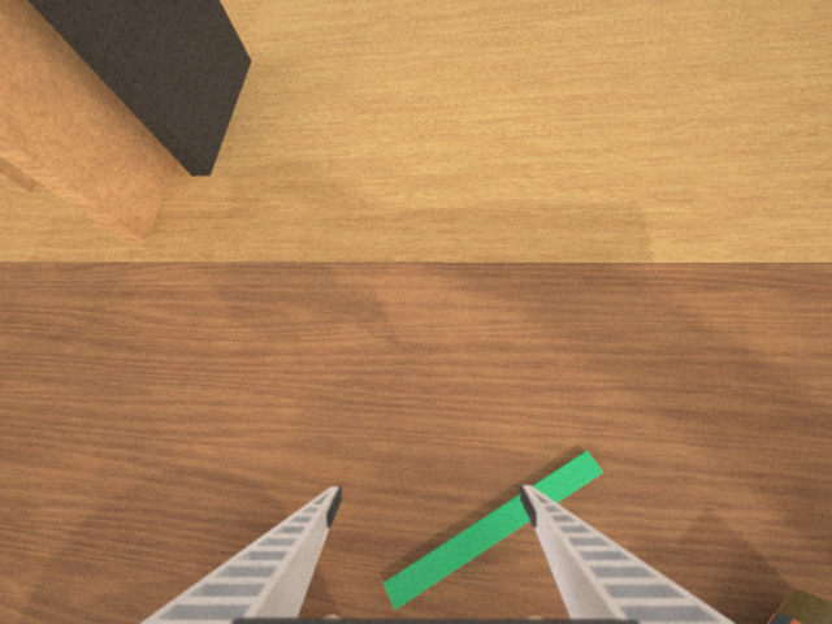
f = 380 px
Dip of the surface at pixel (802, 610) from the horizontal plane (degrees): 83
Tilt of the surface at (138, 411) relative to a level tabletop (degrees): 0
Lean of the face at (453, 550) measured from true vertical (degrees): 89
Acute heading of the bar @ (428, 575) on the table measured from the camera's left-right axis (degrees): 30
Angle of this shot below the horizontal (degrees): 66
